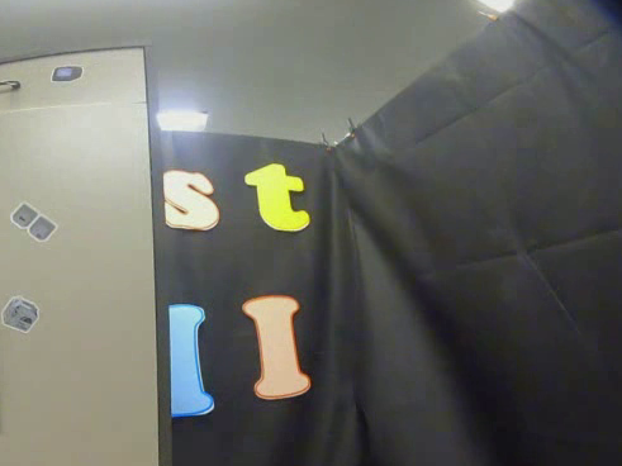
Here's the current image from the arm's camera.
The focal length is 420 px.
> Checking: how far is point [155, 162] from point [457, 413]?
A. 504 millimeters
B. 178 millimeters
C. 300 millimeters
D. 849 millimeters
D
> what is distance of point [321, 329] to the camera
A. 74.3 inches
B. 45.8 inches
B
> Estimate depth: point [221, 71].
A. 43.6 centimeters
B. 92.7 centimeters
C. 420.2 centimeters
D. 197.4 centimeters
D
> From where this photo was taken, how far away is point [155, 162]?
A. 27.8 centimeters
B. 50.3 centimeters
B
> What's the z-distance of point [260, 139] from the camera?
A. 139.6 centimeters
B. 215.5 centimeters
A
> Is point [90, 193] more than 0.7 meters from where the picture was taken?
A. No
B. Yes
A
